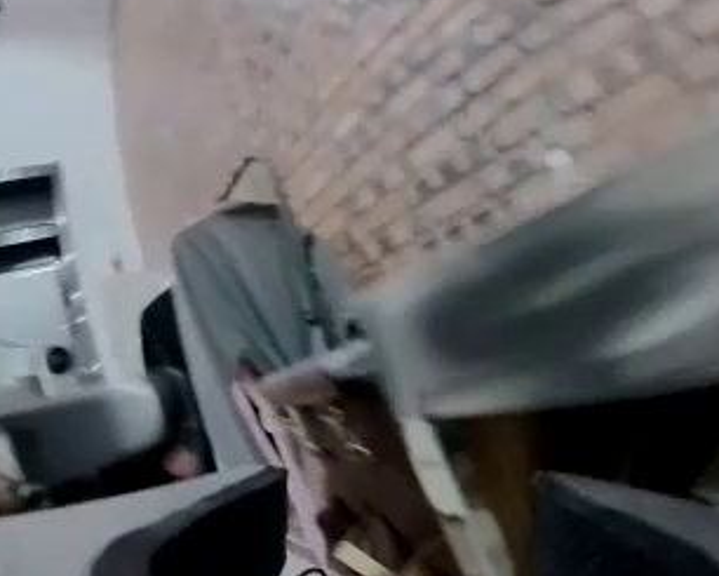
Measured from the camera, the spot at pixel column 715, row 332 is 7.8 centimeters away.
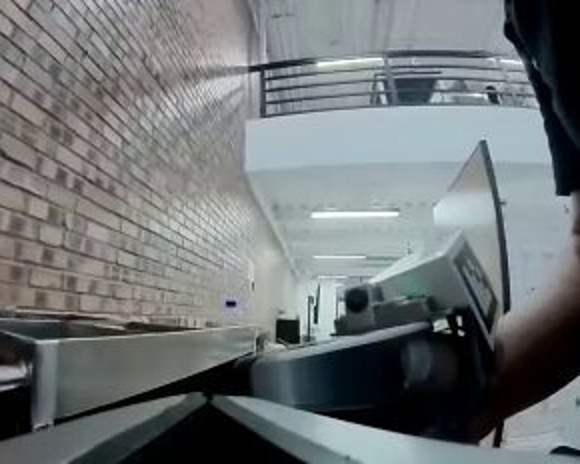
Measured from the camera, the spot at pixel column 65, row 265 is 70.3 centimeters away.
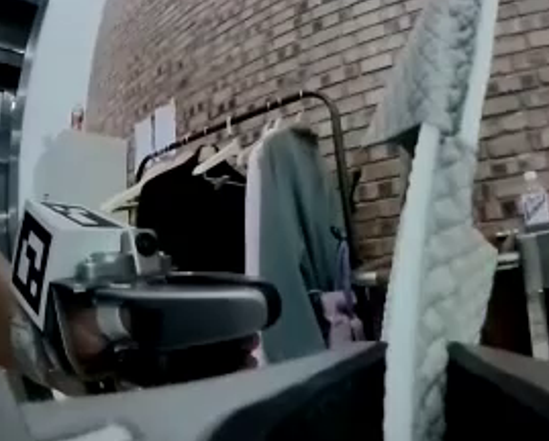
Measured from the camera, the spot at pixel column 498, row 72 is 65.2 centimeters away.
